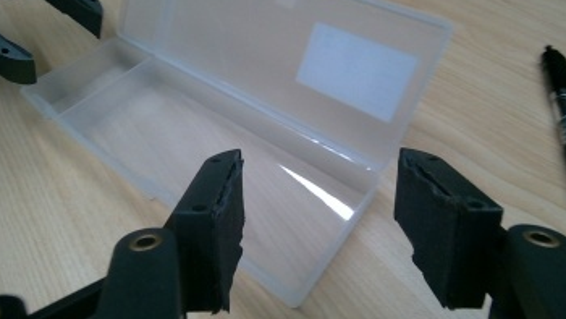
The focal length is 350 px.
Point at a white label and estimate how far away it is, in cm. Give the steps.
Location: (356, 70)
Endpoints: (307, 49), (402, 90)
Size in the image = √((402 − 307)² + (90 − 49)²) = 103 px
Physical size ≈ 5.3 cm
Depth = focal length × physical size ÷ size in the image = 350 × 5.3 ÷ 103 = 18.0 cm
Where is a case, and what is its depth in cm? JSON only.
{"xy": [215, 119], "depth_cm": 22.1}
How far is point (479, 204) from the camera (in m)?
0.072
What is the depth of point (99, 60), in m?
0.254
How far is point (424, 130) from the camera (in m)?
0.211
